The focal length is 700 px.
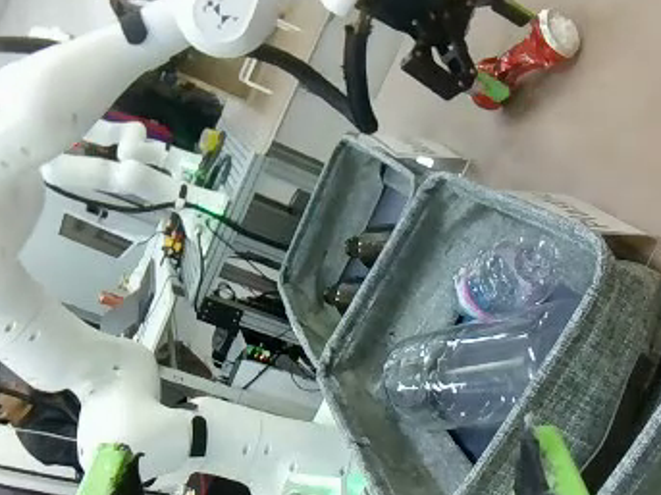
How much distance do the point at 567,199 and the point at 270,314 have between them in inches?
77.04

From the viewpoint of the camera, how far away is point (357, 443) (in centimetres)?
53.5

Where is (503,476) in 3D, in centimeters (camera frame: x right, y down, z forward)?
(10.1, 13.2, 38.3)

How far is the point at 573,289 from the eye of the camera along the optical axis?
49.3cm

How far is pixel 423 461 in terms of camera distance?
1.804ft

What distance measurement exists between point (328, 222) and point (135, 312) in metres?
2.11

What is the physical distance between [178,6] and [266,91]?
170.5 cm

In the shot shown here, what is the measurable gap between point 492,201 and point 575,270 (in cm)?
8.6

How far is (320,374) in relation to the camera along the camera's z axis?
63.9 cm

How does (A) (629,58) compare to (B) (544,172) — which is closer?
(A) (629,58)

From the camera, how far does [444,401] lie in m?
0.56

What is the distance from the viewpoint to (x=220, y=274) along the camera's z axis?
2323 millimetres

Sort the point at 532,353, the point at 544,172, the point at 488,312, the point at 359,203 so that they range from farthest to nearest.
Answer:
1. the point at 359,203
2. the point at 544,172
3. the point at 488,312
4. the point at 532,353

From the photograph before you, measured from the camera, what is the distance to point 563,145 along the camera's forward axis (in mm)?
599

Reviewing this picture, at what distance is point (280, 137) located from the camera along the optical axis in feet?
7.03

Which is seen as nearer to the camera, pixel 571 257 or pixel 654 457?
pixel 654 457

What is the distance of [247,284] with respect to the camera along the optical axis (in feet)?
7.82

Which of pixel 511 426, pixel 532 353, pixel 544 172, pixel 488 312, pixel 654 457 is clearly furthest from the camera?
pixel 544 172

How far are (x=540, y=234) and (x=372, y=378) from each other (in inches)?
9.00

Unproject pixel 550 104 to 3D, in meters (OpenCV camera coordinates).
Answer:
(0.209, -0.136, 0.637)

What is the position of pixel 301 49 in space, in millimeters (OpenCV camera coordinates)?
(-89, -629, 2158)

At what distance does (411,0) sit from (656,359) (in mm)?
370

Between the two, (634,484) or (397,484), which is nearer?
(634,484)
